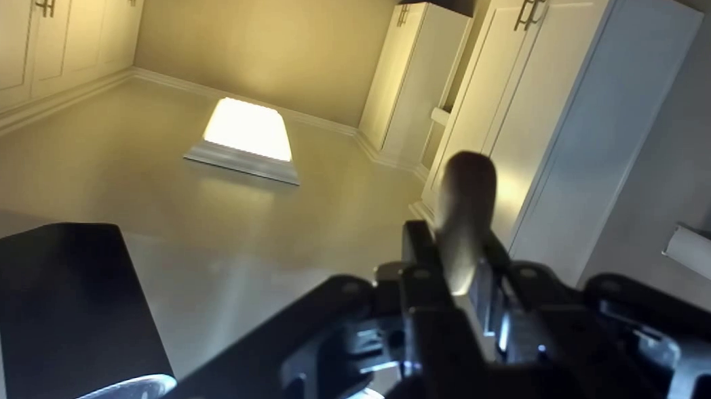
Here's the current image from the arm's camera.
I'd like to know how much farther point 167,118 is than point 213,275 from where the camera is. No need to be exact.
~5 feet

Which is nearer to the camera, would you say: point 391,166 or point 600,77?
point 600,77

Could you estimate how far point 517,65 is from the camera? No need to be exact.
~7 feet

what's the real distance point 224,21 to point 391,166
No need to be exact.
~5 feet

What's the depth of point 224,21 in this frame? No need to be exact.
~12 feet

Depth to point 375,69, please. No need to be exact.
~14 feet

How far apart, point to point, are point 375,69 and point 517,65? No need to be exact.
~7 feet

